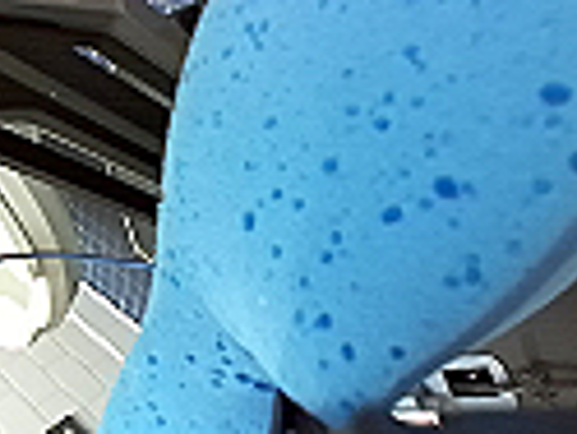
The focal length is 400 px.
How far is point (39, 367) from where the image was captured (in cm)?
102.8

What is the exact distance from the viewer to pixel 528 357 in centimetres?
35.8

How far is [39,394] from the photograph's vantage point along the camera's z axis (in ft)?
3.191

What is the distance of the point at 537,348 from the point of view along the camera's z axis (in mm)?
354

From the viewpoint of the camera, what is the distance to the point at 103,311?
1.238m

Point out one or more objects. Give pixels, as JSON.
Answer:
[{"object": "bright blue sponge", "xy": [385, 196]}]

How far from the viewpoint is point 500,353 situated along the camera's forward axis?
0.370 m

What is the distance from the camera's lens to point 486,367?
373 mm
